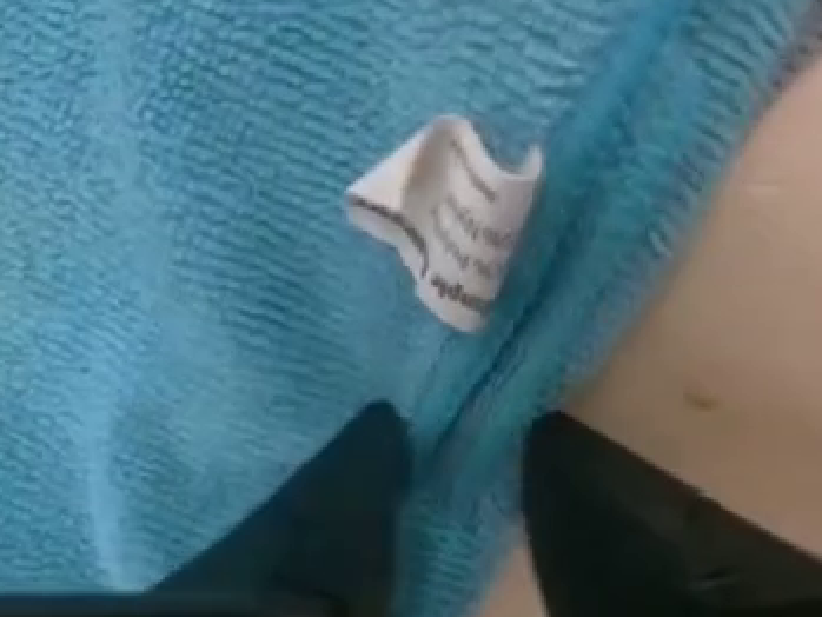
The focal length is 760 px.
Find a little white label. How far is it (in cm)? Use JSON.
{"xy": [448, 222], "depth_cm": 9.1}
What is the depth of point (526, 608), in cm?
10.2
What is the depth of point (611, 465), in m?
0.082
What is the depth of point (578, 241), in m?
0.091
